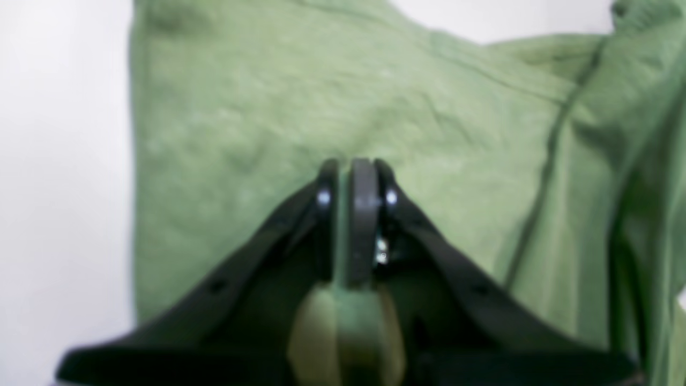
farther item, pixel (439,370) vs pixel (428,289) ... pixel (428,289)
pixel (359,249) distance from pixel (432,310) ... 1.3 inches
foreground pick, pixel (359,249) vs pixel (432,280) ... pixel (432,280)
